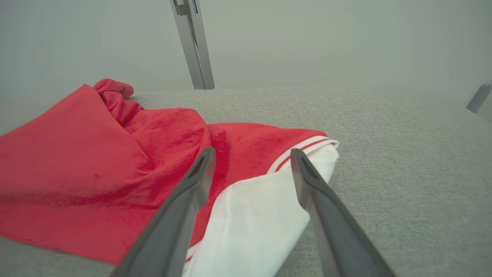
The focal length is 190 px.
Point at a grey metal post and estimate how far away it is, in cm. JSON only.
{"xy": [194, 42], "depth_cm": 58.3}
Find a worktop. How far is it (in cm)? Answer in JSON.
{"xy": [384, 134], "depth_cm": 22.1}
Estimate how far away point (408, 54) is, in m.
0.566
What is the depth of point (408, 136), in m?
0.218
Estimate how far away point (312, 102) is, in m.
0.292
